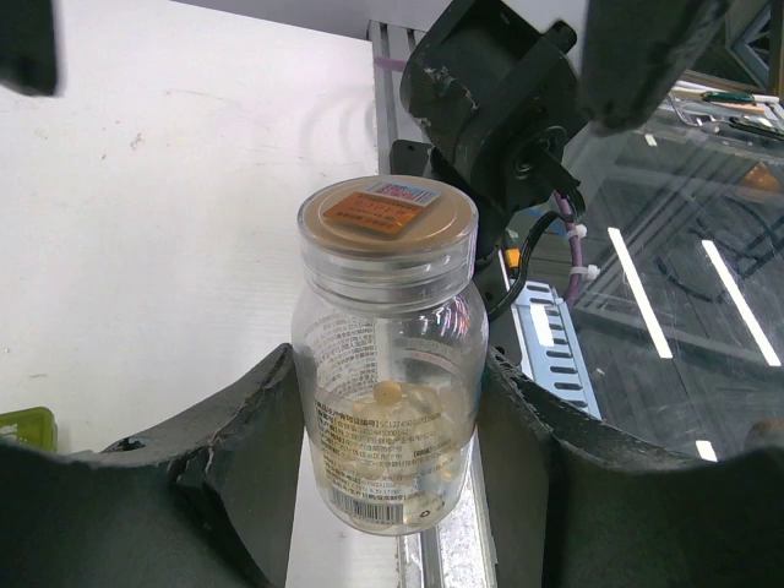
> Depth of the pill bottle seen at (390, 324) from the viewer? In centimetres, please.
about 10 cm
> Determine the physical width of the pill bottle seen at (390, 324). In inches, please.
about 2 in
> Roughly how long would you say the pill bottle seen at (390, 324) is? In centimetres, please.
about 10 cm
